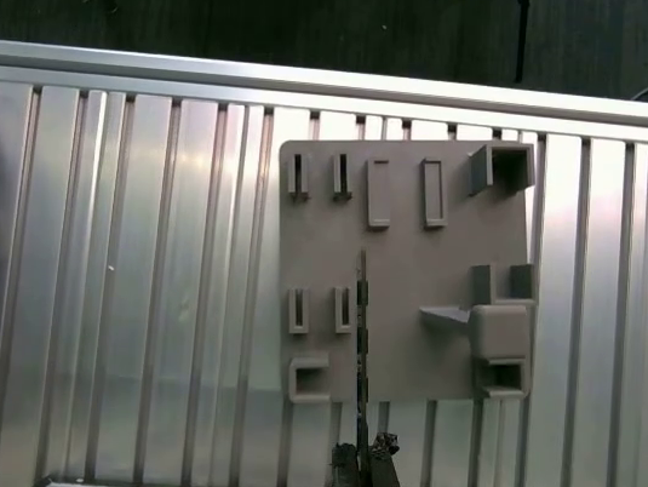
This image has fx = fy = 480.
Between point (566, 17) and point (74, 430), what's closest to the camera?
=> Point (74, 430).
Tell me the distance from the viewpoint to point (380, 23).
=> Roughly 128.0cm.
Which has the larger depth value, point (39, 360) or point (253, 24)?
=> Point (253, 24).
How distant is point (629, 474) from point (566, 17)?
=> Roughly 129.4cm.
